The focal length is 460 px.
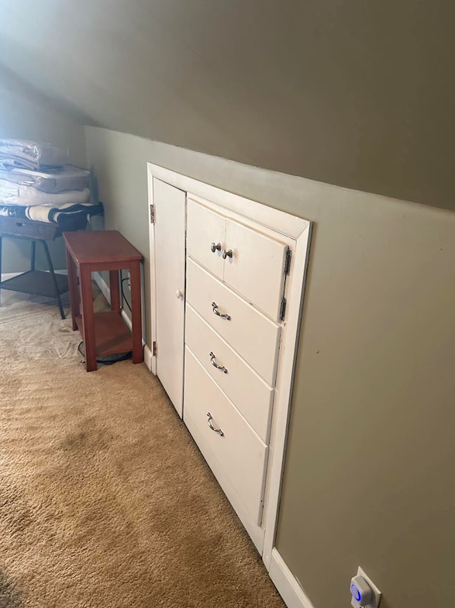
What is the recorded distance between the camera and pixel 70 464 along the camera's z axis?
6.07ft

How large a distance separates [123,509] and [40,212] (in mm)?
2002

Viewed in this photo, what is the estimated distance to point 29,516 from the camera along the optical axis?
1608 millimetres

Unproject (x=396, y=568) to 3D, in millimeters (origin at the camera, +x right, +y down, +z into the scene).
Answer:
(344, 538, 936)

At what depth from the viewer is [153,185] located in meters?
2.15

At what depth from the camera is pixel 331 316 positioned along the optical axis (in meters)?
1.06

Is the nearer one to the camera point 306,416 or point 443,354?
point 443,354

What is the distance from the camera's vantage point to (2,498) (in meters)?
1.67

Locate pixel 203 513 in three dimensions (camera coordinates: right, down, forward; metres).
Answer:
(-0.09, 0.76, 1.66)

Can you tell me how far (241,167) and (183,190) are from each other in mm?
498

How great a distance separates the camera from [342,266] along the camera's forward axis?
1.00m

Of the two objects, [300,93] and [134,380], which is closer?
[300,93]

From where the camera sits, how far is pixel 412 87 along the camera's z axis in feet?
1.87

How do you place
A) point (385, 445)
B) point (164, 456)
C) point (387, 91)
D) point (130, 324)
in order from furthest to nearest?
point (130, 324)
point (164, 456)
point (385, 445)
point (387, 91)

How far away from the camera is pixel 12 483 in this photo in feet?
5.71

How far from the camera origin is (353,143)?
79 centimetres

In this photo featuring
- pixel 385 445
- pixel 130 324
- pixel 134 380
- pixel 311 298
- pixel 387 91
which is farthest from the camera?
pixel 130 324

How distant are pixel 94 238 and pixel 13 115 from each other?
54.2 inches

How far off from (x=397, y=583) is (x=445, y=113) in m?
0.89

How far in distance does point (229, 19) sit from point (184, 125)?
767 millimetres

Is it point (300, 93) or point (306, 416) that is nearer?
point (300, 93)

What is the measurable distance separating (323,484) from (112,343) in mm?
1794

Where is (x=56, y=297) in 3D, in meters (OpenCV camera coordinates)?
(-1.23, -0.05, 3.28)
